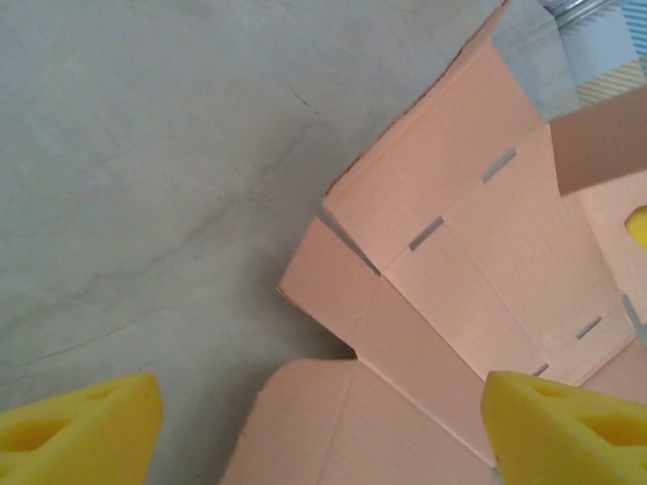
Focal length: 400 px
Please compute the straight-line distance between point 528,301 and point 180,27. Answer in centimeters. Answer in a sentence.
The real-world distance between point 528,301 and point 180,27 is approximately 22.4 cm.

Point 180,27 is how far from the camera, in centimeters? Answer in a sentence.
Point 180,27 appears at a camera distance of 16.9 cm.

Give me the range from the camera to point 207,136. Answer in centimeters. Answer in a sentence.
The depth of point 207,136 is 16.5 cm.

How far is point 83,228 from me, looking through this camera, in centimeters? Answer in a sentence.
From where the picture was taken, point 83,228 is about 12.7 cm away.

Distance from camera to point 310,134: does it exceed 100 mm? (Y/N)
Y

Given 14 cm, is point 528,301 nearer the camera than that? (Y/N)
N

